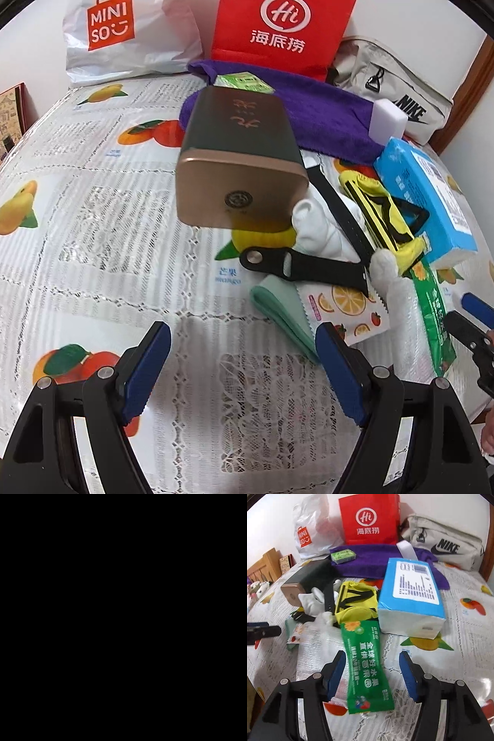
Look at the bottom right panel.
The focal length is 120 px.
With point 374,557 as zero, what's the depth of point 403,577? -20 centimetres
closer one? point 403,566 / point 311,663 point 311,663
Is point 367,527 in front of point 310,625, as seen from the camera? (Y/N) N
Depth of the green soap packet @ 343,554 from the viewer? 34 centimetres
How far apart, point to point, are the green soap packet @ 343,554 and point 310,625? 28 centimetres
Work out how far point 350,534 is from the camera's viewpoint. 41 centimetres
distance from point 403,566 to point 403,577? 4 centimetres
